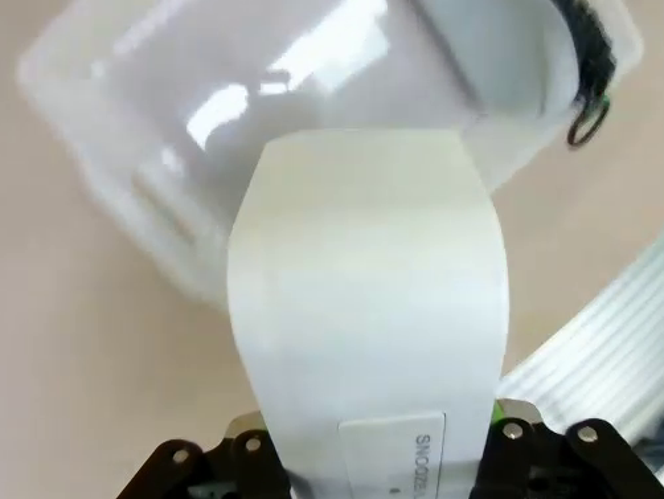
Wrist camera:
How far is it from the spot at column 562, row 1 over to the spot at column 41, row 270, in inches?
13.9
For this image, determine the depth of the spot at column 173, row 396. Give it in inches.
13.4
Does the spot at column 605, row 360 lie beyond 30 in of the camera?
no
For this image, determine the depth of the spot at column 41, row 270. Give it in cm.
29.3
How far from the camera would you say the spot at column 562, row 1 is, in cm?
18.7
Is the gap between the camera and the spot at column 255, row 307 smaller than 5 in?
yes
